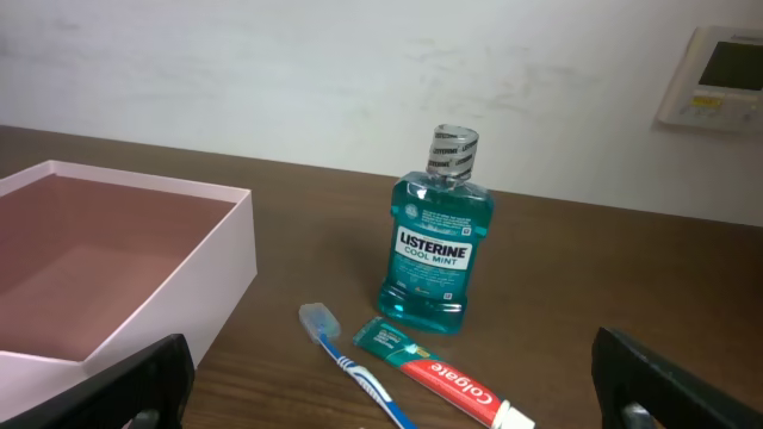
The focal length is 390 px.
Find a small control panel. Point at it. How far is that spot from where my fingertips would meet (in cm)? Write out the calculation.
Where the fingertips would meet: pixel (377, 355), depth ≈ 9.5 cm
Small control panel: pixel (715, 76), depth ≈ 51.4 cm
Ahead = object depth − fingertip depth = 51.4 − 9.5 = 41.9 cm
Right of the fingertips ≈ 45.3 cm
Down from the fingertips ≈ -21.8 cm
Total distance = √(ahead² + right² + down²) = √(41.9² + 45.3² + (-21.8)²) = 65.4 cm
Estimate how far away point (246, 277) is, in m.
0.359
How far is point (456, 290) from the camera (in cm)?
31.3
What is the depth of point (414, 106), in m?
0.578
